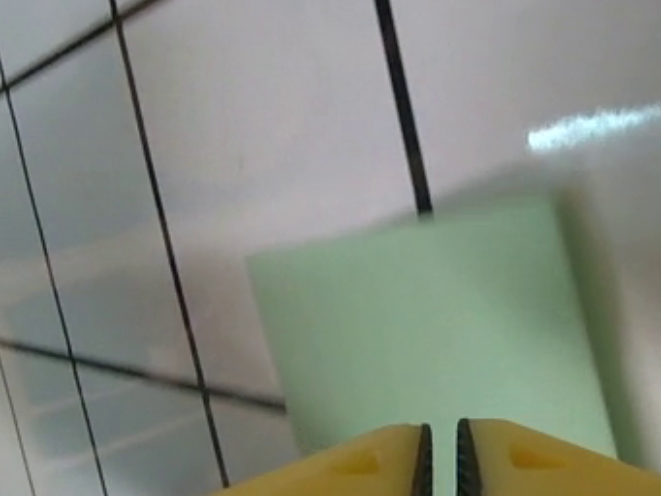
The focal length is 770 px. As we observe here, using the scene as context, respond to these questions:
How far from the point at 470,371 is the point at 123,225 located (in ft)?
0.43

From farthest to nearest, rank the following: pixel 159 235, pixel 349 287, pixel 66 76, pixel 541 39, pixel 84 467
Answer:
1. pixel 84 467
2. pixel 66 76
3. pixel 159 235
4. pixel 349 287
5. pixel 541 39

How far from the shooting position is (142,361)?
243 mm

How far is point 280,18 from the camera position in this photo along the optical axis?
0.483ft

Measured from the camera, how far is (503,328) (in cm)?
12.2

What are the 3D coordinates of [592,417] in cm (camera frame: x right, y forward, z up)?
(3.9, 11.3, -2.5)

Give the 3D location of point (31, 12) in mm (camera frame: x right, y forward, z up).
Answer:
(-93, 246, 74)

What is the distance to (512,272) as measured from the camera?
11.7 cm

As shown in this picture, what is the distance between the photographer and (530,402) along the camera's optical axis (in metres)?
0.12

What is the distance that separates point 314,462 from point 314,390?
90 mm

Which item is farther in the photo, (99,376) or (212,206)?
(99,376)

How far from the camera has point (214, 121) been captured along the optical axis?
6.94 inches

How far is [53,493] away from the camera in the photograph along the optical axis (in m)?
0.36

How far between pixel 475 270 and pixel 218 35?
81 millimetres

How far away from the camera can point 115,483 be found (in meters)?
0.29

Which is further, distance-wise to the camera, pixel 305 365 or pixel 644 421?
pixel 305 365

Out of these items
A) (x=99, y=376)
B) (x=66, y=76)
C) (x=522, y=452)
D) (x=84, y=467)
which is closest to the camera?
(x=522, y=452)

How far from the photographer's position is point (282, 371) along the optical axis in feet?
0.59

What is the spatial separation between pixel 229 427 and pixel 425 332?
88mm

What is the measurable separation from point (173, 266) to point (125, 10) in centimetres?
6.7

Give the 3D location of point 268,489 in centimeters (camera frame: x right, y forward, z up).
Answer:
(-0.6, 7.6, -2.3)

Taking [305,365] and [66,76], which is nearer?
[305,365]
